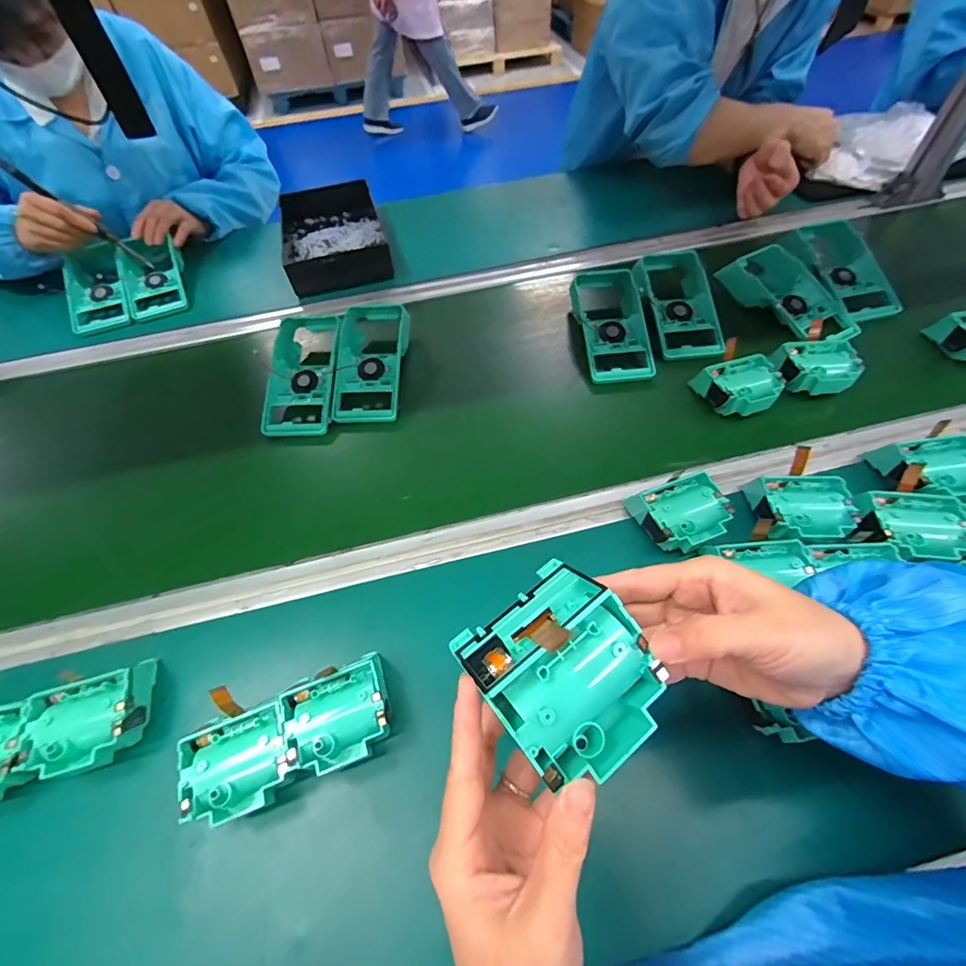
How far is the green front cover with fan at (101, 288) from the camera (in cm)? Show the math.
Opposite edges: (90, 245), (102, 333)
Actual size ≈ 14.1 cm
Apparent size = √((102 − 90)² + (333 − 245)²) = 89 px
Focal length ≈ 470 px
Depth = focal length × actual size ÷ apparent size = 470 × 14.1 ÷ 89 = 74.5 cm
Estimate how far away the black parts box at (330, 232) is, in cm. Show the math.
Opposite edges: (281, 260), (387, 238)
Actual size ≈ 18.5 cm
Apparent size = √((387 − 281)² + (260 − 238)²) = 108 px
Depth = focal length × actual size ÷ apparent size = 470 × 18.5 ÷ 108 = 80.5 cm
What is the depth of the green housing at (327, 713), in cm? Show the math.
Opposite edges: (285, 740), (387, 696)
Actual size ≈ 8.9 cm
Apparent size = √((387 − 285)² + (740 − 696)²) = 111 px
Depth = focal length × actual size ÷ apparent size = 470 × 8.9 ÷ 111 = 37.7 cm
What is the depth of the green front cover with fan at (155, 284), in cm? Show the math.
Opposite edges: (138, 241), (156, 319)
Actual size ≈ 13.0 cm
Apparent size = √((156 − 138)² + (319 − 241)²) = 80 px
Depth = focal length × actual size ÷ apparent size = 470 × 13.0 ÷ 80 = 76.4 cm
